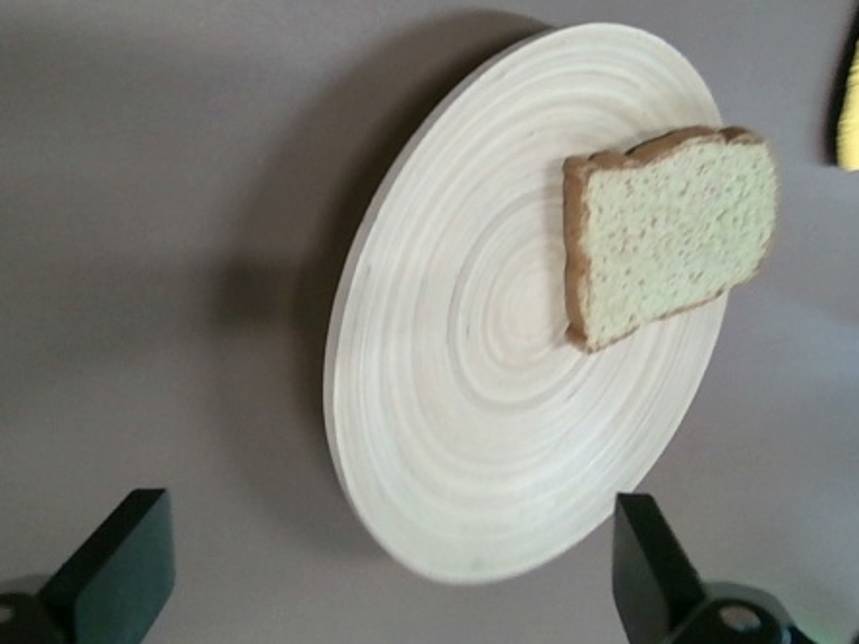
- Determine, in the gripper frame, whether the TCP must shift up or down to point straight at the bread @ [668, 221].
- Up.
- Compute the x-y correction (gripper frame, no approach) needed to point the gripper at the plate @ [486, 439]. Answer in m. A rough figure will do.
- 0.04 m to the right; 0.07 m down.
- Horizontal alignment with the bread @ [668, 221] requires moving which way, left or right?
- Right.
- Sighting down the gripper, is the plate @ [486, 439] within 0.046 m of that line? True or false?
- False.
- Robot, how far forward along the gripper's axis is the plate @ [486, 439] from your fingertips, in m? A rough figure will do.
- 0.26 m.
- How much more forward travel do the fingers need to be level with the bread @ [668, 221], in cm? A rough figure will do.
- 28 cm.
